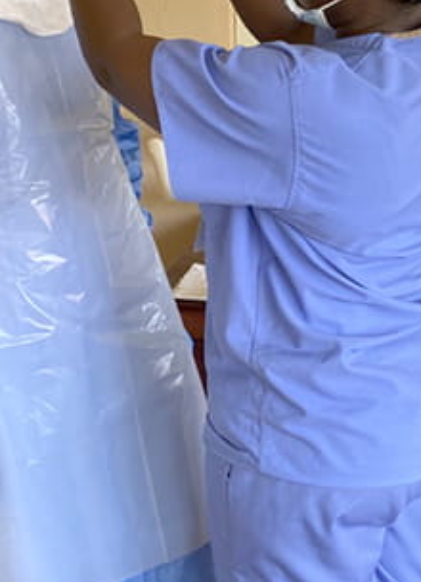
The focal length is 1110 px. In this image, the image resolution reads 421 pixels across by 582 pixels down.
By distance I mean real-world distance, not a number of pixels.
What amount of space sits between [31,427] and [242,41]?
4.61 ft

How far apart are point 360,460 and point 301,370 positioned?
13 cm

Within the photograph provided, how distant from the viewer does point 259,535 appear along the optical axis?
4.27 ft

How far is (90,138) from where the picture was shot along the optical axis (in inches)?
62.7

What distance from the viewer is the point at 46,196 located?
1.52m

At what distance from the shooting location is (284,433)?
1.27 meters

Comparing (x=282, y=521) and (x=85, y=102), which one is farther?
(x=85, y=102)

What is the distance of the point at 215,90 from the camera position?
3.71 ft

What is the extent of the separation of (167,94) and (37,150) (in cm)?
41

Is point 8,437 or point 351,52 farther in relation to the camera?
point 8,437

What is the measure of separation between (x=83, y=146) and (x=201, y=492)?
56 cm

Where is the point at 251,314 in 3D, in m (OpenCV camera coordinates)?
(0.05, 0.03, 1.27)

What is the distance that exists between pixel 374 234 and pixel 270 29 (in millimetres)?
444

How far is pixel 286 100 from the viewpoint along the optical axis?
111 centimetres

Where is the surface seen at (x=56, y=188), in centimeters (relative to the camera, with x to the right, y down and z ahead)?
(-21, -14, 153)

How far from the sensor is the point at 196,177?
3.79 ft

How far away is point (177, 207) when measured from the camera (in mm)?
2757

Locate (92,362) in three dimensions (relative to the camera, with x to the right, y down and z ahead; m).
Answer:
(-0.17, 0.10, 1.58)

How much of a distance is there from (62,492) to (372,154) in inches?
28.1

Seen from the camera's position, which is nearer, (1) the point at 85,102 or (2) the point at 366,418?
(2) the point at 366,418

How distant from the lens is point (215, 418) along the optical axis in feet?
4.47
